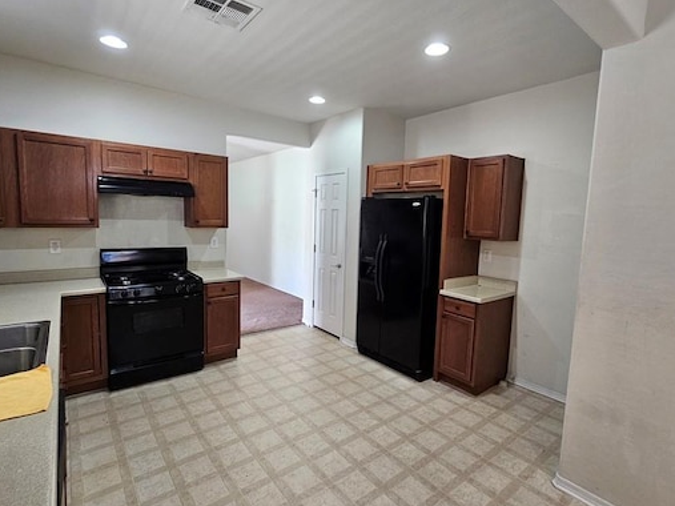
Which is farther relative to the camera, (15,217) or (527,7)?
(15,217)

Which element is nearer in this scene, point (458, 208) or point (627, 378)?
point (627, 378)

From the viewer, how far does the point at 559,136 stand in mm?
3039

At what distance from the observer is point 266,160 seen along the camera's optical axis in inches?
272

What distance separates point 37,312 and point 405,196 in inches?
122

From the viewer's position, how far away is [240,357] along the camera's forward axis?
3889 millimetres

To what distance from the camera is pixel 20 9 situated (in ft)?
7.38

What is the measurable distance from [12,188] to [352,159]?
301 centimetres

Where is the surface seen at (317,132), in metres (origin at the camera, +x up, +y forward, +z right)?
(1.54, 4.65, -0.25)

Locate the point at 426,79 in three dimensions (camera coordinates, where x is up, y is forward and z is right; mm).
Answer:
(1475, 3069, 760)

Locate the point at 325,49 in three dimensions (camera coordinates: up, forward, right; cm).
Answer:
(145, 261, -8)

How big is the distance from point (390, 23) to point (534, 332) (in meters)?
2.79

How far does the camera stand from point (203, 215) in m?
3.77

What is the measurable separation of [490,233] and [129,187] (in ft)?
10.6

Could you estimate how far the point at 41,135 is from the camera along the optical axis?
9.70ft

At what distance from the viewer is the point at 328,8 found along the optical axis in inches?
82.1

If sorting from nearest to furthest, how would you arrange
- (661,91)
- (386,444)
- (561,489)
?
(661,91) → (561,489) → (386,444)

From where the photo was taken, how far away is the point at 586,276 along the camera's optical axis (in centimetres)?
197

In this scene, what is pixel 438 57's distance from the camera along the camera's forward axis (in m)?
2.65

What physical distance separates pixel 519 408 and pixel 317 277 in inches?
108

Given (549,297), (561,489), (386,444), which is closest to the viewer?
(561,489)

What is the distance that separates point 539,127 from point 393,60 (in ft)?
4.81

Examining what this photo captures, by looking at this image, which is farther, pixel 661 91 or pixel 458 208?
pixel 458 208
